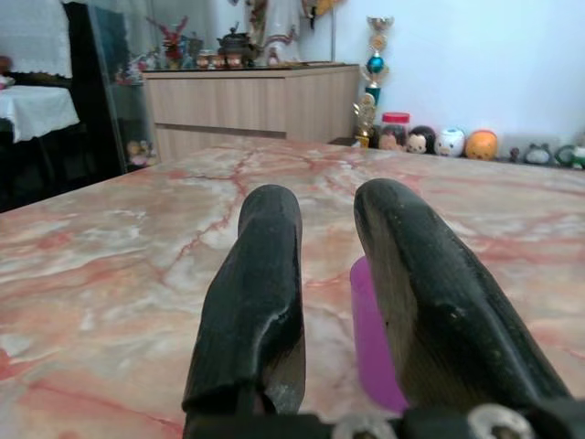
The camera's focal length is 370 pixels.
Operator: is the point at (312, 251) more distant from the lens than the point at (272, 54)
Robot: no
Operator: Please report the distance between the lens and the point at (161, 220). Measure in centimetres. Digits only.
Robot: 49.9
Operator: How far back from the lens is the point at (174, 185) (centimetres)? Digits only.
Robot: 63.8
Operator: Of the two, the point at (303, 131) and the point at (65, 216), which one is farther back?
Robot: point at (303, 131)
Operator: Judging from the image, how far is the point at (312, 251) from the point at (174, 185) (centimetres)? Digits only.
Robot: 33.4
